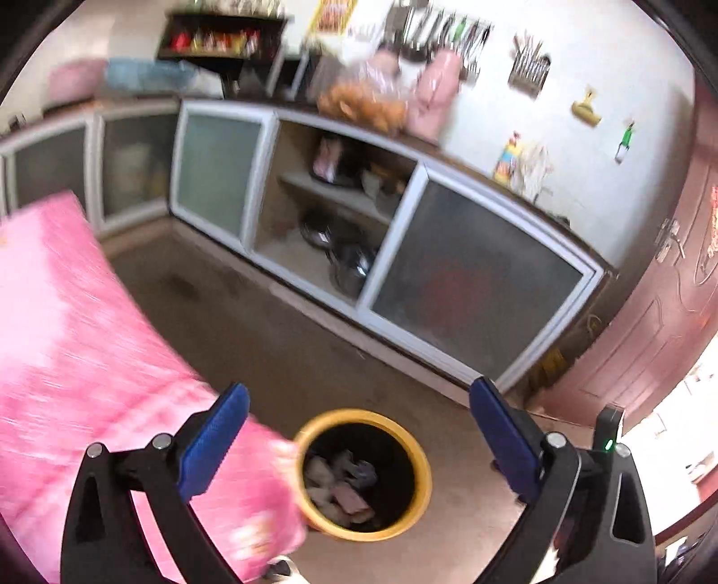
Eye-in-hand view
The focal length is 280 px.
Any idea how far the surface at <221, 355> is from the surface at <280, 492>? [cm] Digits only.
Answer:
74.6
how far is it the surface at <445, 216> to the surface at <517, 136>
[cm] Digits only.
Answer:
68.4
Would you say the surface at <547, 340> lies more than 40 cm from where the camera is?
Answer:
yes
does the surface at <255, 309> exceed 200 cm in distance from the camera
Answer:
no
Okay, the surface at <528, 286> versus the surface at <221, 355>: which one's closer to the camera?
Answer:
surface at <528, 286>
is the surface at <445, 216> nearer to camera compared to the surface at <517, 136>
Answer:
yes
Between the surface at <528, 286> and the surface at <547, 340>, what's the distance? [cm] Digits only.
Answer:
19.2
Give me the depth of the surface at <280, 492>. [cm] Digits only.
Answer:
18.0
